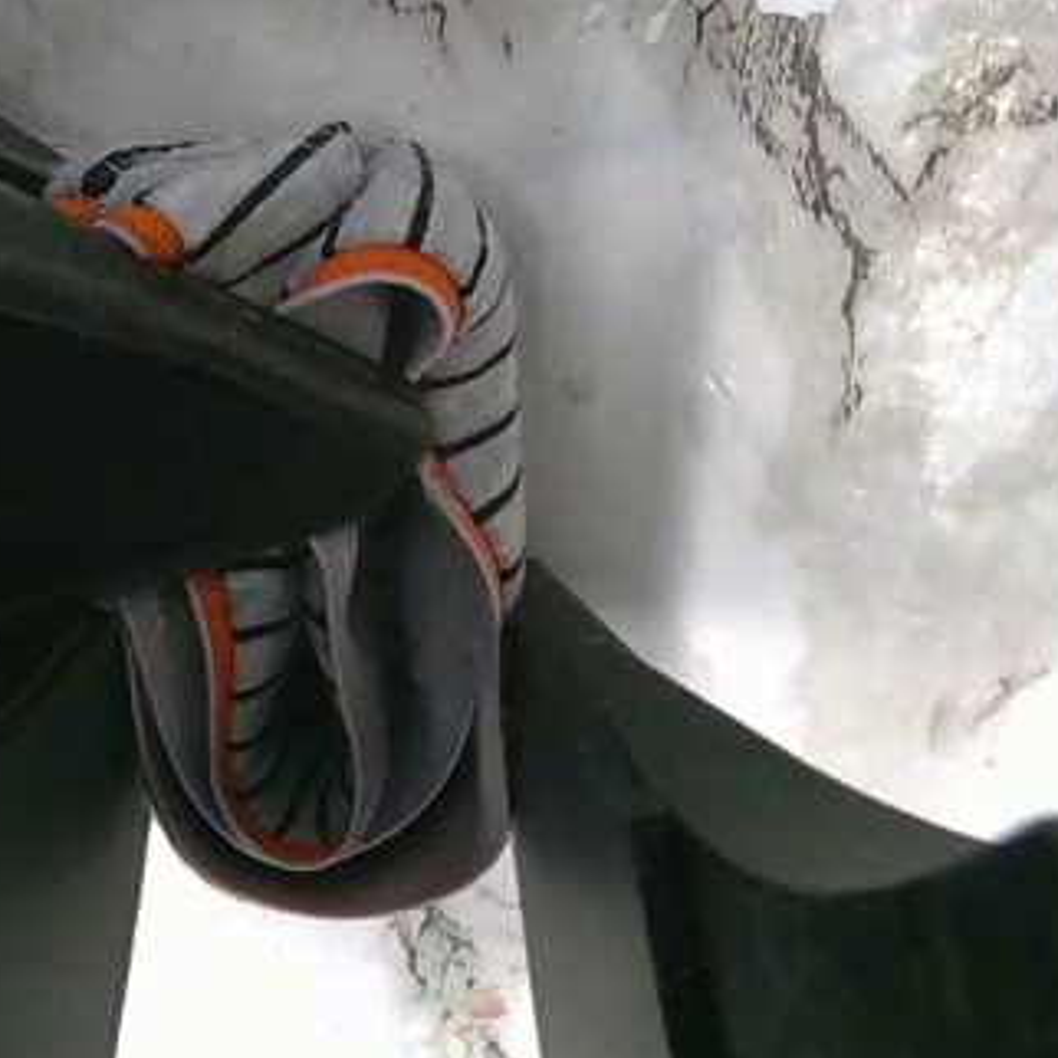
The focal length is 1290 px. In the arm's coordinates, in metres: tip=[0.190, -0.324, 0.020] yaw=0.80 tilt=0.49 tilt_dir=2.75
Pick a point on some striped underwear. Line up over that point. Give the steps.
Striped underwear: pixel (313, 681)
Spot straight below the gripper: (321, 588)
Gap right in the image ≈ 0.004 m
Gap up in the image ≈ -0.001 m
Image right, in the arm's axes = (cos(yaw), sin(yaw)) = (cos(0.80), sin(0.80)) = (0.697, 0.717)
Image up, in the arm's axes = (-sin(yaw), cos(yaw)) = (-0.717, 0.697)
Move = gap right * image right + gap up * image up = 0.004 * (0.697, 0.717) + (-0.001) * (-0.717, 0.697) = (0.004, 0.002) m
New position = tip + move = (0.190, -0.324) + (0.004, 0.002) = (0.194, -0.322) m
Distance to move = sqrt(0.004^2 + 0.002^2) = 0.004 m
Already lined up (within 0.02 m)? 0.004 < 0.02, so yes
